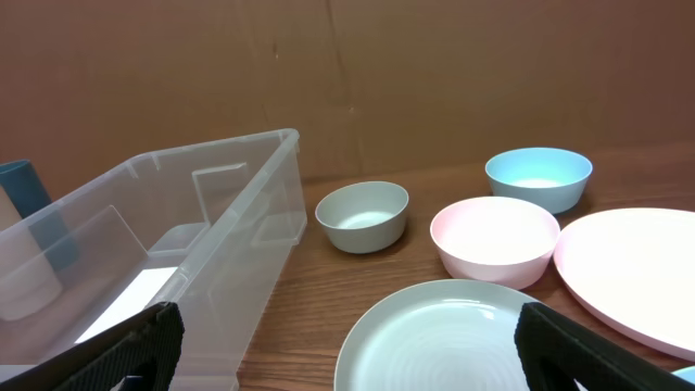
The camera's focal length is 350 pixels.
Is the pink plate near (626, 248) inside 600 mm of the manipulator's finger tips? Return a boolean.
true

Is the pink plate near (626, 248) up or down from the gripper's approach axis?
down

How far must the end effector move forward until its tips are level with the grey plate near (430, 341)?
15.0 cm

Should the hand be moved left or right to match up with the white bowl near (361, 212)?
right

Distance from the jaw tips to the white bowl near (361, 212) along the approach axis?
37.9 cm

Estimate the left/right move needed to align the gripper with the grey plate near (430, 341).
right by 7.3 cm

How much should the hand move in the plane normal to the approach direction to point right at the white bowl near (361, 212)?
right by 2.1 cm / down by 16.3 cm

